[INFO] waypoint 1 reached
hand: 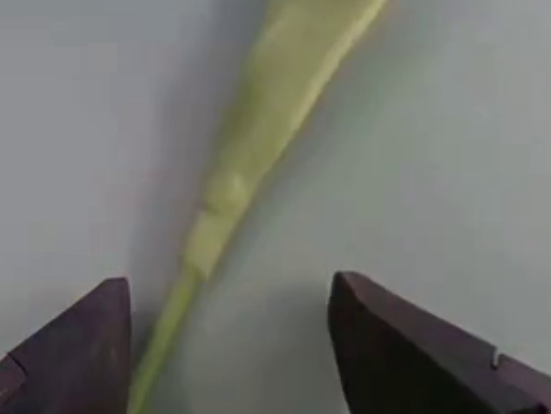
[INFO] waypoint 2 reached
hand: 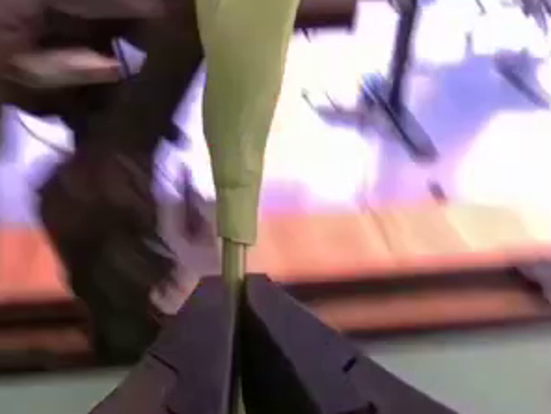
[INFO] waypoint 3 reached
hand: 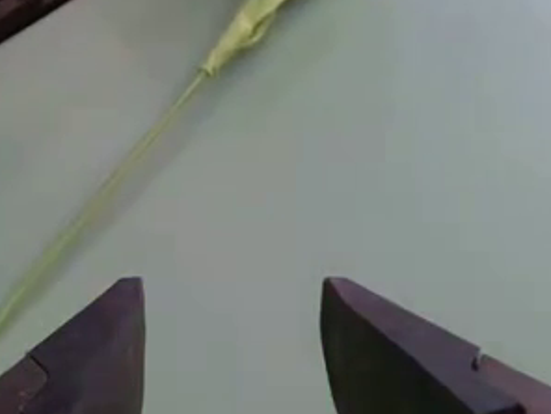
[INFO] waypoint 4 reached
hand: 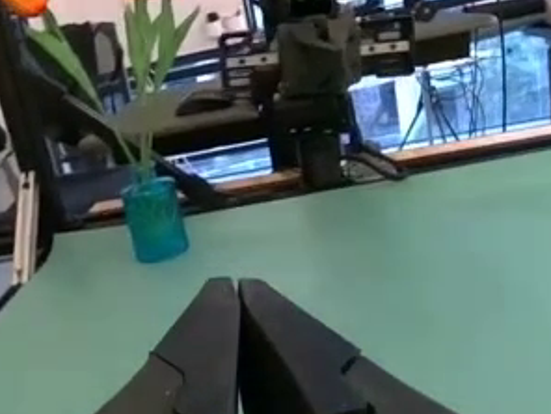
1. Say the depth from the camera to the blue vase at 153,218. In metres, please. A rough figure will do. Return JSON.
{"result_m": 0.65}
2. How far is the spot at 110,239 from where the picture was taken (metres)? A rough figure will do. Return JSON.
{"result_m": 0.75}
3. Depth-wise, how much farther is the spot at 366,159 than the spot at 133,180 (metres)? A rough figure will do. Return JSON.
{"result_m": 0.11}
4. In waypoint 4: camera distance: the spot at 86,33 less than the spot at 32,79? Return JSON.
{"result": false}
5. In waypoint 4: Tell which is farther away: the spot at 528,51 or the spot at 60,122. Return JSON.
{"result": "spot at 528,51"}
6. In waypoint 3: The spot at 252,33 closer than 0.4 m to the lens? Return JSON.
{"result": true}
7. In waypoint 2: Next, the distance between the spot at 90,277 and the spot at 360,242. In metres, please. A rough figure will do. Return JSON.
{"result_m": 0.25}
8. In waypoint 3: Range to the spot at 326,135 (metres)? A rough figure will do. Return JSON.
{"result_m": 0.22}
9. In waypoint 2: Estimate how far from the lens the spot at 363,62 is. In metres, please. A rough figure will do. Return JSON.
{"result_m": 2.72}
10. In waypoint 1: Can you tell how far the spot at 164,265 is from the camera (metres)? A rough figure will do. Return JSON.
{"result_m": 0.10}
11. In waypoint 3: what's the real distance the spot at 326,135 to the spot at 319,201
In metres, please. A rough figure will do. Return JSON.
{"result_m": 0.03}
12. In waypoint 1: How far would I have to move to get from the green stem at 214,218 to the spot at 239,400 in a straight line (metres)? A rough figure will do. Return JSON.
{"result_m": 0.03}
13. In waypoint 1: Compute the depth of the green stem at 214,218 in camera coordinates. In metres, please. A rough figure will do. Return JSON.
{"result_m": 0.10}
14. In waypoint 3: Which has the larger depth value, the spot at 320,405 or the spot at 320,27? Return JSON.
{"result": "spot at 320,27"}
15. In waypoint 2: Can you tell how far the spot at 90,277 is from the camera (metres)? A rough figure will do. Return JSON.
{"result_m": 0.37}
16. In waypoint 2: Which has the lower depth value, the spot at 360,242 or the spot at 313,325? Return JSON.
{"result": "spot at 313,325"}
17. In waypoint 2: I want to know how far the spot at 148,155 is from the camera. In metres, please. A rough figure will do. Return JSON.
{"result_m": 0.34}
